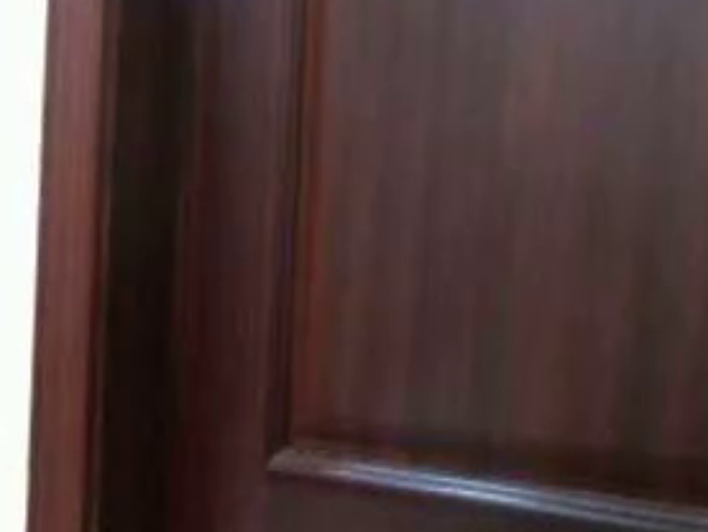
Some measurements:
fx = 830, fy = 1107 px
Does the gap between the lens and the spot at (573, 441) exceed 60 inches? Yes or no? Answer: No.
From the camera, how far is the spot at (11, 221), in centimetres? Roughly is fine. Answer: About 81 centimetres.
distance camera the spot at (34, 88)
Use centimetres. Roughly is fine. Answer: About 81 centimetres.
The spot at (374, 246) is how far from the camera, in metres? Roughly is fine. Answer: About 0.72 metres.
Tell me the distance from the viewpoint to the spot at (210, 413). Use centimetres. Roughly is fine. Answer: About 79 centimetres.
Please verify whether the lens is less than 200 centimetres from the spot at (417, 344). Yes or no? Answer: Yes.
